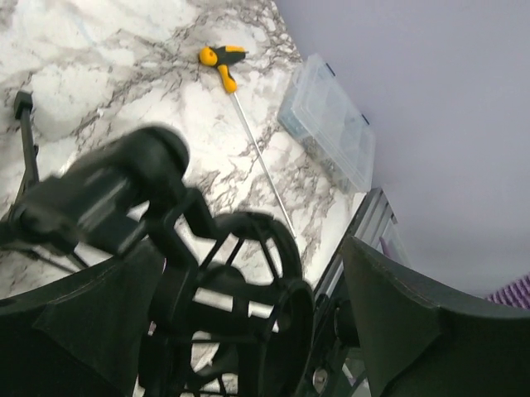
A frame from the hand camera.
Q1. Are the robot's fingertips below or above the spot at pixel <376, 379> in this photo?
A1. above

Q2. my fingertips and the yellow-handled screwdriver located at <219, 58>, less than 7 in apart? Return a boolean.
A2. false

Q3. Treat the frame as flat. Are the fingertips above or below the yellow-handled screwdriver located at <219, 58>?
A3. below

